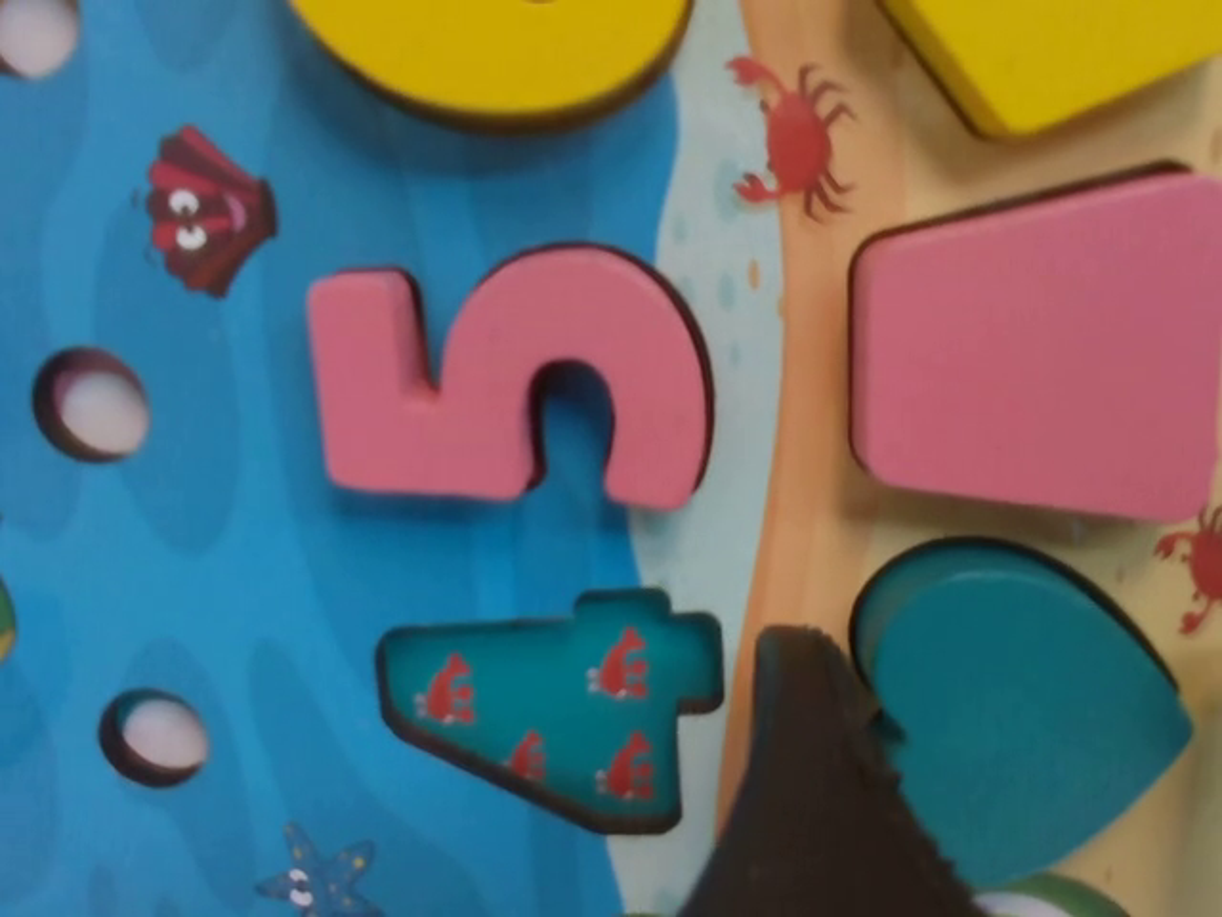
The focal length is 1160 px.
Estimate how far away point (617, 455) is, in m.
0.113
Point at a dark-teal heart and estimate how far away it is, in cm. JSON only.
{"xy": [1022, 698], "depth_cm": 11.8}
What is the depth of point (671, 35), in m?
0.103
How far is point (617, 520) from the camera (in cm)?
12.2
